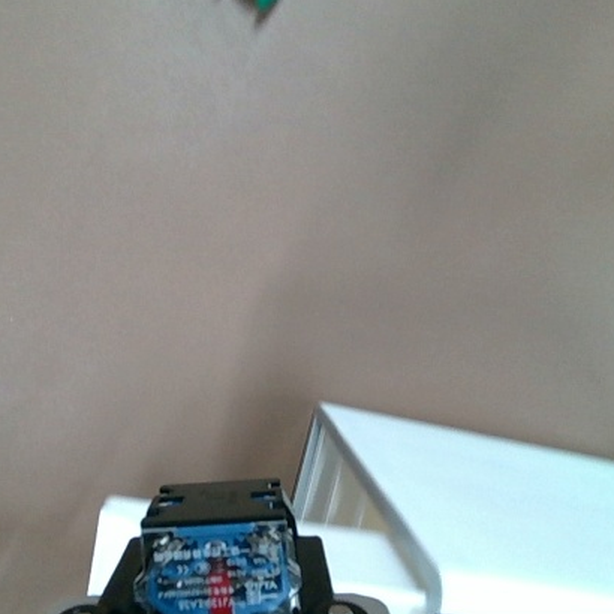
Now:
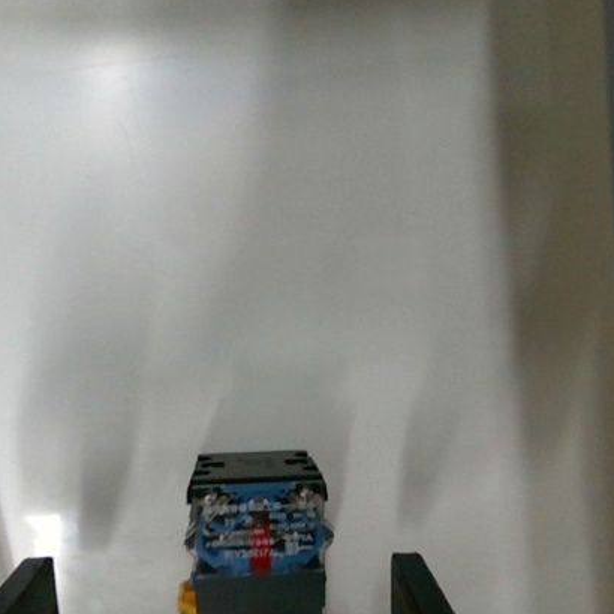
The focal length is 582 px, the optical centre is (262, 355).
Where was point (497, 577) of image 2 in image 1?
out of view
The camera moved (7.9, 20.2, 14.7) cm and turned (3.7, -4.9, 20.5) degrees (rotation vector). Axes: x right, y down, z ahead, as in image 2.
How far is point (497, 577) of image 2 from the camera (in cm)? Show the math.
Same point in image 1: out of view, so can't triangulate
Depth ≈ 21.9 cm
